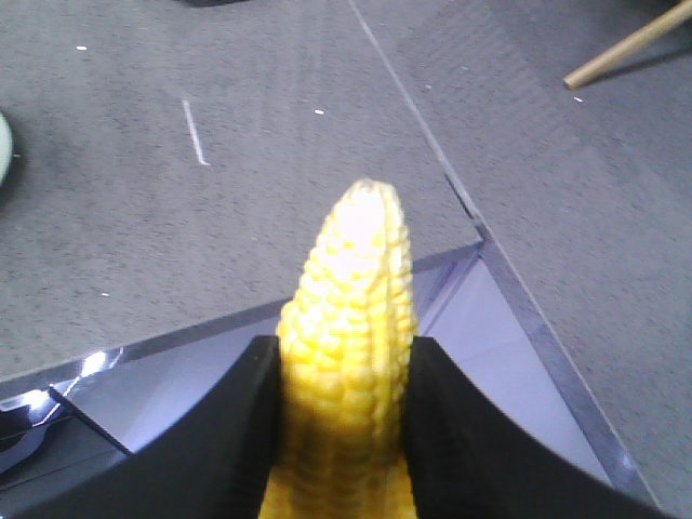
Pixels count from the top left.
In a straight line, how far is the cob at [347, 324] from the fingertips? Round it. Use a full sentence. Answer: From the fingertips, the distance to the cob at [347, 324] comes to 2 centimetres.
